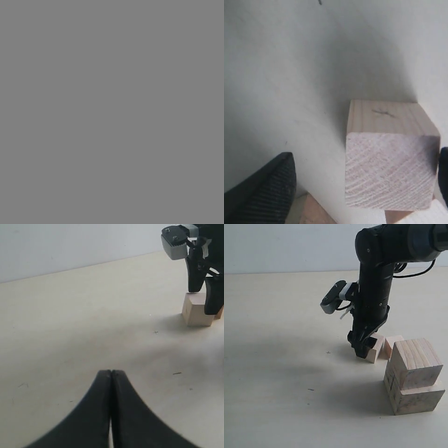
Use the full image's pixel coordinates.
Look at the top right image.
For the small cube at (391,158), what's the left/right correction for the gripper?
1.4 cm to the right
